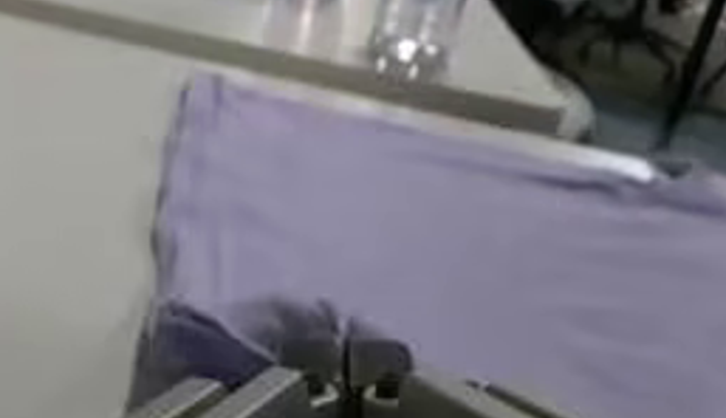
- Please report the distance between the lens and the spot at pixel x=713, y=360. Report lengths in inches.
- ~18.0 inches
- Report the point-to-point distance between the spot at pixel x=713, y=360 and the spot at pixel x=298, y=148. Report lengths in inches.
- ~9.6 inches
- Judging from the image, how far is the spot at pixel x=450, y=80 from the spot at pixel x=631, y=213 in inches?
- ~7.9 inches
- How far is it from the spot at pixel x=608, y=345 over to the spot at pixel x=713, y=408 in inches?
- ~2.0 inches
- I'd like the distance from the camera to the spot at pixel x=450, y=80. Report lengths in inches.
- ~28.8 inches
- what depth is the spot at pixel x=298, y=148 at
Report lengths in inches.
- ~21.4 inches
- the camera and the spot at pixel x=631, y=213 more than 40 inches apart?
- no
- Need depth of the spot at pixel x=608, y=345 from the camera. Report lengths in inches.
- ~17.5 inches
